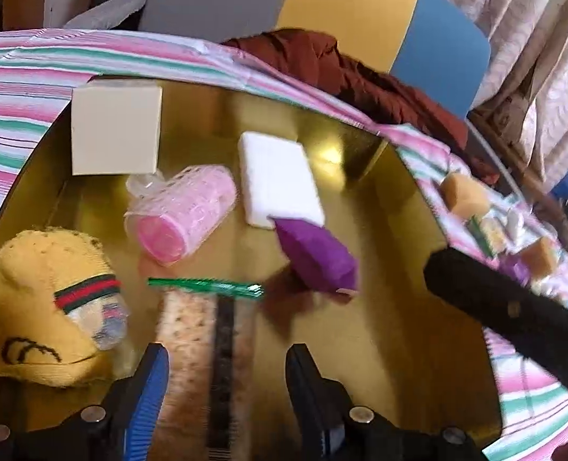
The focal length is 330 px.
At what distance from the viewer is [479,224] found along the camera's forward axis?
37.7 centimetres

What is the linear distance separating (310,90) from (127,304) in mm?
384

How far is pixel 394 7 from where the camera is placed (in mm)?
792

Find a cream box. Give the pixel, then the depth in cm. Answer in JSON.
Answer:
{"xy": [117, 129], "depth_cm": 15.6}

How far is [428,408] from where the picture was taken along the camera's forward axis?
188 mm

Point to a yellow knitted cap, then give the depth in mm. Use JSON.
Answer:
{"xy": [42, 308], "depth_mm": 93}

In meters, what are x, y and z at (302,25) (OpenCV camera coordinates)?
(0.078, -0.588, 0.809)

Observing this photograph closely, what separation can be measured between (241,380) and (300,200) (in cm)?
14.4

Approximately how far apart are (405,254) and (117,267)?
21.7cm

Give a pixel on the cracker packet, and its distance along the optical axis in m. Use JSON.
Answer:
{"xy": [207, 372], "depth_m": 0.124}

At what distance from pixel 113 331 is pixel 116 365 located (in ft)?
0.103

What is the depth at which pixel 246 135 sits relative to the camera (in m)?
0.267

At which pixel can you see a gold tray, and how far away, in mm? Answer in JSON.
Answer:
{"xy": [394, 318], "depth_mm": 227}

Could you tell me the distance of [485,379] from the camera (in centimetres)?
16.3

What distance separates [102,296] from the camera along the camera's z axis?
4.38 inches

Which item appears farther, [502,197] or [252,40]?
[502,197]

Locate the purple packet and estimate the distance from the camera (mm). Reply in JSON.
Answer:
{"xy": [314, 255], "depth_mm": 174}

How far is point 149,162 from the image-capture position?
172 mm

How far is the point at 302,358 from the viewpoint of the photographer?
0.100 metres

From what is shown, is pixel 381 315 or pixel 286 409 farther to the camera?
pixel 381 315

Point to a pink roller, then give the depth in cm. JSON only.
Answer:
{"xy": [181, 217], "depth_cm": 16.3}

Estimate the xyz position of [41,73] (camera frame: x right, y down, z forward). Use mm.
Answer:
(-262, -192, 267)

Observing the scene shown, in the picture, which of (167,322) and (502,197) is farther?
(502,197)
